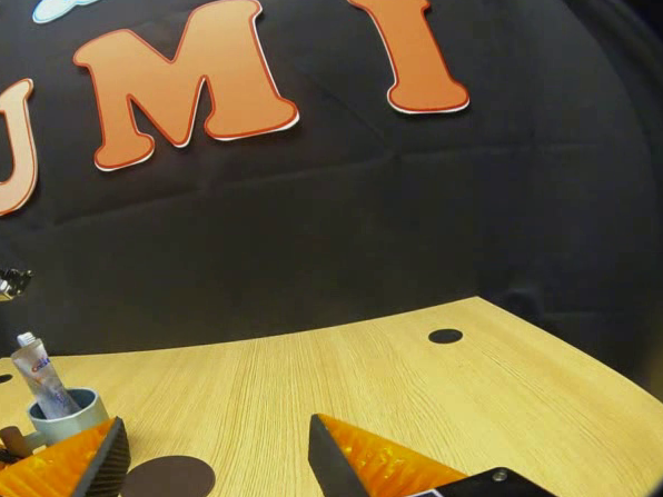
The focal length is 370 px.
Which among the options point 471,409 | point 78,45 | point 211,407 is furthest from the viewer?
point 78,45

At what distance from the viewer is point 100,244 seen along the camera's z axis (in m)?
0.557

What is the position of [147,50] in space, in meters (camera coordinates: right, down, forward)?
(-0.280, -0.408, 0.474)

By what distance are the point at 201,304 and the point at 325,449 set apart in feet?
1.760

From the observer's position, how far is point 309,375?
1.477 ft

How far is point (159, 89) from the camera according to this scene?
1.627 ft

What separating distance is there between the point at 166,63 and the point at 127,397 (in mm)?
624

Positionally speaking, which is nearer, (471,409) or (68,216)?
(471,409)

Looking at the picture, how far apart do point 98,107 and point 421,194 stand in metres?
0.585

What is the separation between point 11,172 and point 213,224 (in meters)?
0.473

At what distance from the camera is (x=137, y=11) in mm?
456

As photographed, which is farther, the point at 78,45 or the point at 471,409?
the point at 78,45

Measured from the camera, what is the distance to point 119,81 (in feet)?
1.587

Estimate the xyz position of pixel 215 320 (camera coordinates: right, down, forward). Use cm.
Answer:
(-20.8, 15.1, 61.2)

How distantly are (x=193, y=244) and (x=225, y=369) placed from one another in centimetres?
24.7

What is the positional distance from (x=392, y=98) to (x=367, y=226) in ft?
0.796

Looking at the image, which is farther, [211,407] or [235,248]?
[235,248]

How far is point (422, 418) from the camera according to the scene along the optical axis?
30.9 cm

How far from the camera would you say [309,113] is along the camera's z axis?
1.739 feet

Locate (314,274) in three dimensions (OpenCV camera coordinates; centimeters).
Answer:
(-2.8, 4.8, 60.1)

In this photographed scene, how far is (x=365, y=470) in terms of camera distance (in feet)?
0.324

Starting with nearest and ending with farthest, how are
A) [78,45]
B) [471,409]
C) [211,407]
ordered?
[471,409] < [211,407] < [78,45]

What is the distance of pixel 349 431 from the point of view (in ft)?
0.418
